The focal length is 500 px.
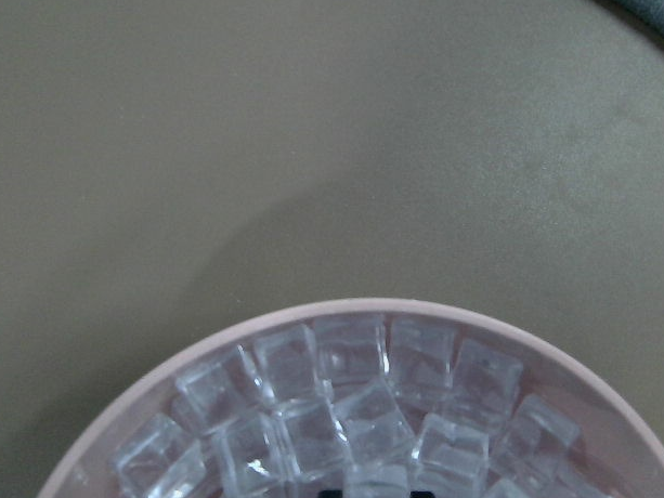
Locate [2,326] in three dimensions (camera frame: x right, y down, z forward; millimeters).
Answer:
(-146, 34, 222)

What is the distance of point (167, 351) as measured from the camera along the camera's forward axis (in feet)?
0.74

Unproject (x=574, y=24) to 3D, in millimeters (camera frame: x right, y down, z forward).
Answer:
(117, -108, 239)

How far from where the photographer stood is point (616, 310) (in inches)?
9.36

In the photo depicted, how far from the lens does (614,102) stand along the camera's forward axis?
0.786ft

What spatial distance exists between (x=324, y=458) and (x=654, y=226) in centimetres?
19.2

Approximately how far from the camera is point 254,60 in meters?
0.23

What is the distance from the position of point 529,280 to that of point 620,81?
0.11m

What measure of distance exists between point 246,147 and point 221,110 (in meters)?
0.02

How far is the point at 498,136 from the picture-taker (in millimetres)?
236

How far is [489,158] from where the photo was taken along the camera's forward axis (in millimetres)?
236

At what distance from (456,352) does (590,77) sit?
0.514ft

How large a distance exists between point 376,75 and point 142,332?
0.16 metres

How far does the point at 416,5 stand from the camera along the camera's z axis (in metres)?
0.23

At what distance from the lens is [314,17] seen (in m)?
0.23

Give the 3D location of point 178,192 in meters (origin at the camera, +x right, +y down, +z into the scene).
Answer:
(-0.070, -0.026, 0.227)

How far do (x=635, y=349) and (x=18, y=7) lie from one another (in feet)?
1.07

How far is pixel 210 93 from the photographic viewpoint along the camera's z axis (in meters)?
0.23
